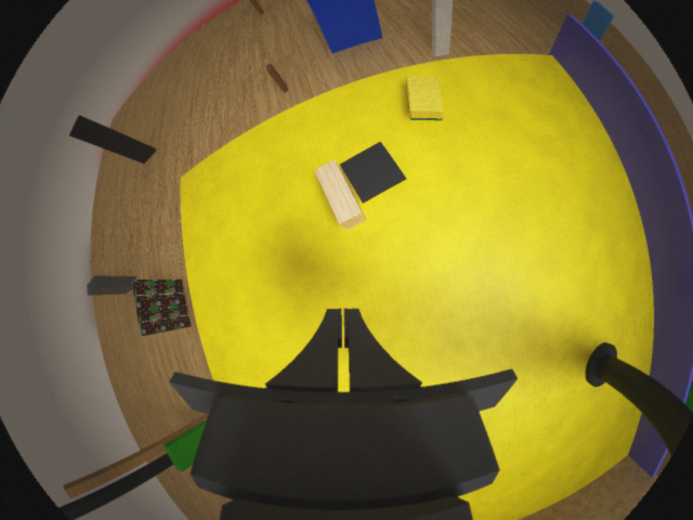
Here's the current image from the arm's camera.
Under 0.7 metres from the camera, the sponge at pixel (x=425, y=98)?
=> yes
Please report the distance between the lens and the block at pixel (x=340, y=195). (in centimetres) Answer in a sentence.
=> The distance from the camera to the block at pixel (x=340, y=195) is 33.8 centimetres.
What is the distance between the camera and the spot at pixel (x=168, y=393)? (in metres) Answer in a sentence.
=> The range from the camera to the spot at pixel (x=168, y=393) is 1.529 metres.
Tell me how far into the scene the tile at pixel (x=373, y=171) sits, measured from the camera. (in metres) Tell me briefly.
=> The depth of the tile at pixel (x=373, y=171) is 0.372 metres.
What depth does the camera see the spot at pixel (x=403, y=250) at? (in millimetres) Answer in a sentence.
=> The camera sees the spot at pixel (x=403, y=250) at a depth of 361 millimetres.
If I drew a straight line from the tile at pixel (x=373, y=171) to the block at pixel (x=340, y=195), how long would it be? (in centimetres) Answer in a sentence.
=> The tile at pixel (x=373, y=171) and the block at pixel (x=340, y=195) sit about 8.1 centimetres from each other.
